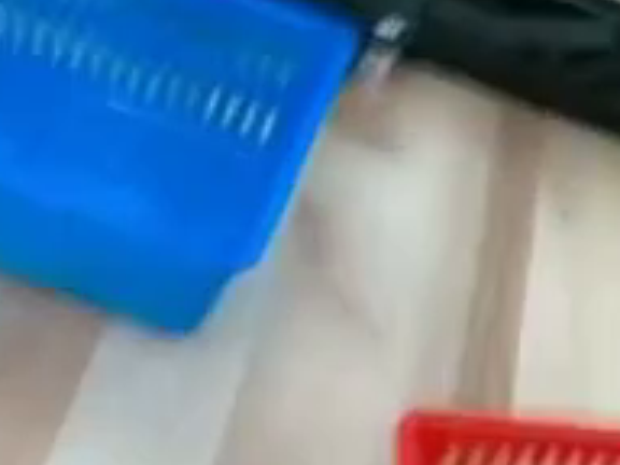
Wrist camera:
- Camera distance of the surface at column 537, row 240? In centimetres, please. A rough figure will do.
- About 40 centimetres.
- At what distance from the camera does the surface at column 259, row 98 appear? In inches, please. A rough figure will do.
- About 15 inches.
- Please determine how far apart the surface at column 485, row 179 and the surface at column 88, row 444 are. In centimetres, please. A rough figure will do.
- About 19 centimetres.
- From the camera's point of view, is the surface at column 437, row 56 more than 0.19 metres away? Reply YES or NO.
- YES.
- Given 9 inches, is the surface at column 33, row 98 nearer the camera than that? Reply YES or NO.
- NO.
